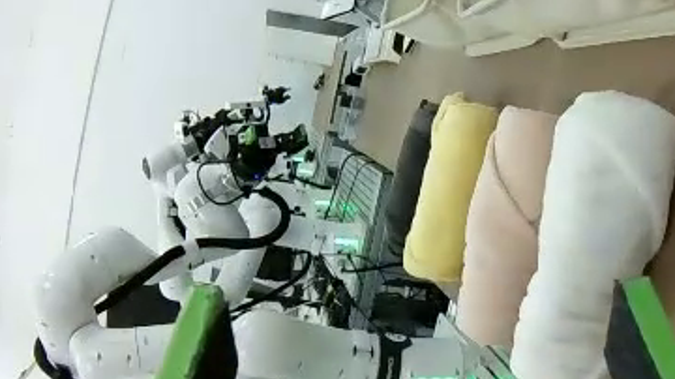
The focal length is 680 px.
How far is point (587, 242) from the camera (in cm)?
43.6
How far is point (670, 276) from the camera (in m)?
0.44
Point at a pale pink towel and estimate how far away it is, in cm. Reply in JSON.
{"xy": [505, 207], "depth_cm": 58.4}
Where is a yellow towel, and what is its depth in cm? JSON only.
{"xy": [464, 124], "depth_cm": 76.7}
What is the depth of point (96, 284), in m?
0.98
